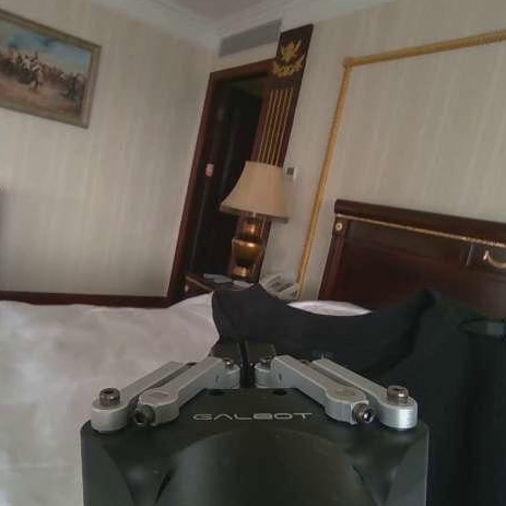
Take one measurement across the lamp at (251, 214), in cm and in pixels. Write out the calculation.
Real size ≈ 56.4 cm
Endpoints: (232, 247), (280, 168)
Size in pixels = √((280 − 232)² + (247 − 168)²) = 92 px
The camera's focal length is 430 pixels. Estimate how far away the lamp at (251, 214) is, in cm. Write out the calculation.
Distance from the camera = focal length × real size ÷ size in pixels = 430 × 56.4 ÷ 92 = 263.6 cm
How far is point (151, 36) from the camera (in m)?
3.39
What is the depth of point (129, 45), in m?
3.31
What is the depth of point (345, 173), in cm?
241.1
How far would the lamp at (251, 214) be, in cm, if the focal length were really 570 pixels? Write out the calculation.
Distance from the camera = focal length × real size ÷ size in pixels = 570 × 56.4 ÷ 92 = 349.4 cm
